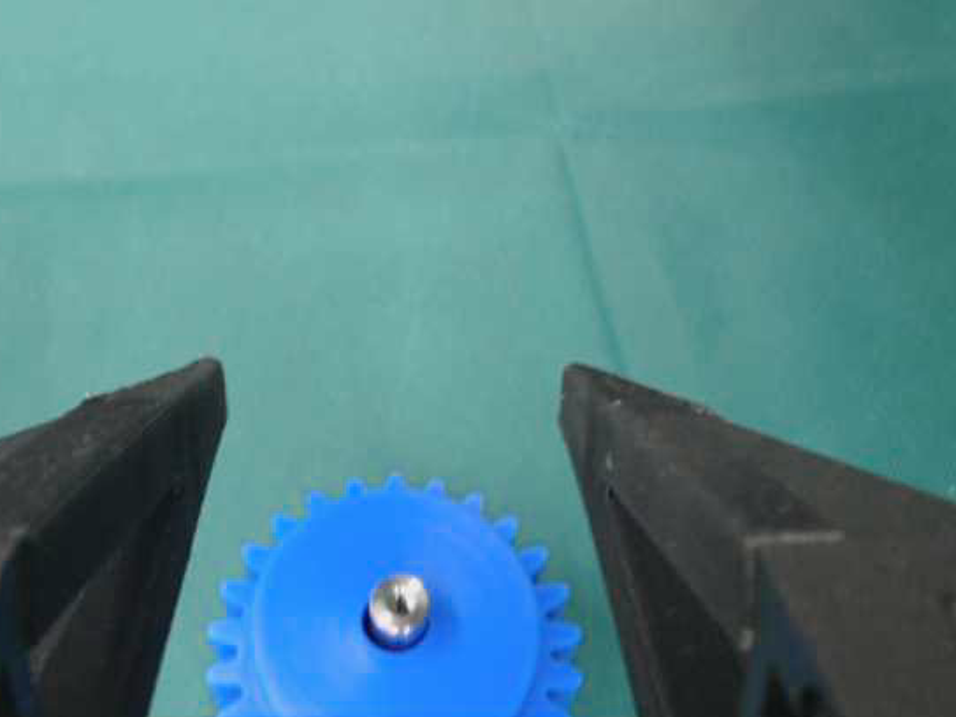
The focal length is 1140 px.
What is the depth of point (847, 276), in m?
0.333
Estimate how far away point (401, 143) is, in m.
0.359
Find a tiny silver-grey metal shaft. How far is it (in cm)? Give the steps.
Location: (396, 608)
Edges: (397, 575), (397, 649)
Apparent size = 649 − 575 = 74 px
Real size ≈ 1.4 cm
Depth = focal length × real size ÷ apparent size = 1140 × 1.4 ÷ 74 = 21.6 cm
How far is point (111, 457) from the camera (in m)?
0.112
